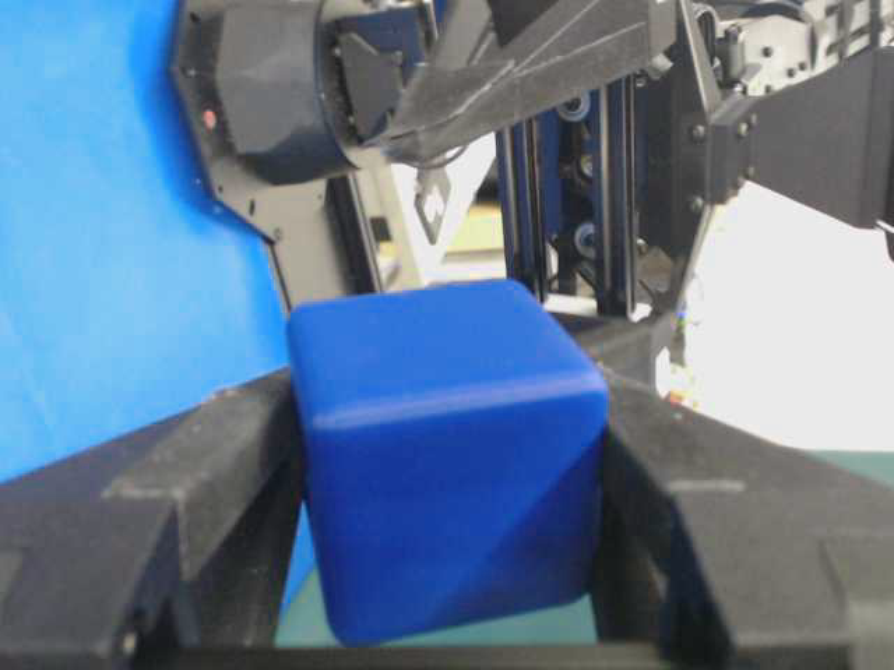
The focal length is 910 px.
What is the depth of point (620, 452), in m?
0.107
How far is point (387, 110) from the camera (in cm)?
59.7
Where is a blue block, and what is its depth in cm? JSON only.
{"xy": [451, 408], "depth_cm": 10.5}
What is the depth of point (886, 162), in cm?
26.0
